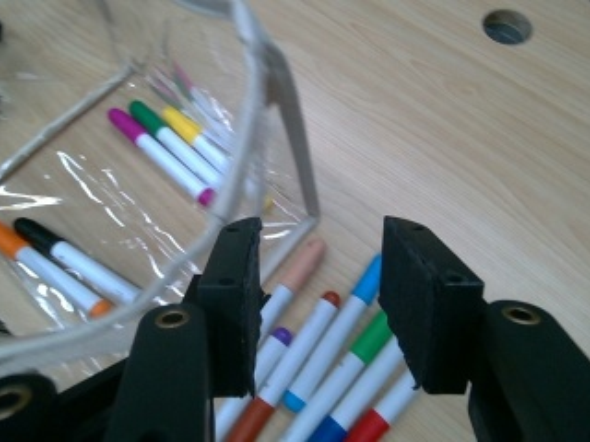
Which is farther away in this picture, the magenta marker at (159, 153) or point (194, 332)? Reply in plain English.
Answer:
It's the magenta marker at (159, 153).
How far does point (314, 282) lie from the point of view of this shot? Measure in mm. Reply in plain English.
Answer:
The depth is 309 mm.
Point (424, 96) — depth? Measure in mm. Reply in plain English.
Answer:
About 377 mm from the camera.
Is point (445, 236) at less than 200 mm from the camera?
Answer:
no
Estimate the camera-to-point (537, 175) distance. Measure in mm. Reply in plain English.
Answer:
It's about 344 mm away.
